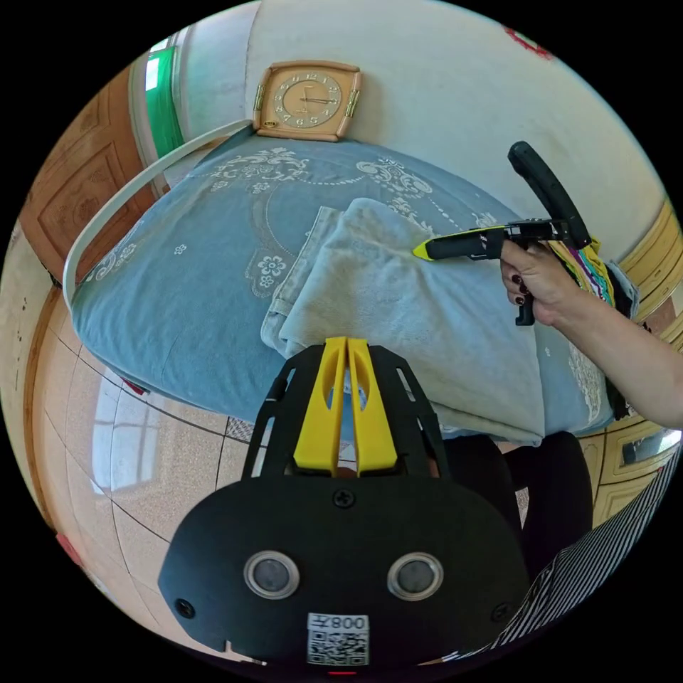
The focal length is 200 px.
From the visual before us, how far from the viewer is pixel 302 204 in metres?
0.41

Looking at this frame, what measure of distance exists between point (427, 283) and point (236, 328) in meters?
0.29

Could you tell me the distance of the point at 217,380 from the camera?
0.24 m

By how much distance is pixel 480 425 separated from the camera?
0.728 ft

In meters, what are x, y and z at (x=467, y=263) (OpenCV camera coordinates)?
(0.233, -0.163, 0.320)

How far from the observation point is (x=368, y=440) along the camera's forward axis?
69 mm

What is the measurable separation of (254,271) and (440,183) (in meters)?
0.88

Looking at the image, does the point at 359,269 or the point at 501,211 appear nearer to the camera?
the point at 359,269

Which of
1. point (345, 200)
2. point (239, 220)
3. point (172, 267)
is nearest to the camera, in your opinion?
point (172, 267)

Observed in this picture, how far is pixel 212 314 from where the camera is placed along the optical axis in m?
0.27

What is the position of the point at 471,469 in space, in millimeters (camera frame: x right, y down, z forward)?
(197, 187, 241)

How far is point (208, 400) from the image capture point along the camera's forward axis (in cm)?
24.3

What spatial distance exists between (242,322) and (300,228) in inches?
9.47

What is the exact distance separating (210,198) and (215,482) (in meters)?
1.09

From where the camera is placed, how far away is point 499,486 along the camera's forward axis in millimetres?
207

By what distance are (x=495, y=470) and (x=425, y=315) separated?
0.28m

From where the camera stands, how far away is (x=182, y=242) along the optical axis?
1.003ft

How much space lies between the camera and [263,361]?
0.850 ft

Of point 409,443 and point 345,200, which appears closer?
point 409,443

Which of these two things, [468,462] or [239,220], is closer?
[468,462]

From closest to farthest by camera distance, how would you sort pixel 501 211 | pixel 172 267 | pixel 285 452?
pixel 285 452 < pixel 172 267 < pixel 501 211

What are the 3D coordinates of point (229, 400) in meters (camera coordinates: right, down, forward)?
(-0.159, 0.071, 0.244)

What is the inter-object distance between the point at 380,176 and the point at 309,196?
32.7 centimetres
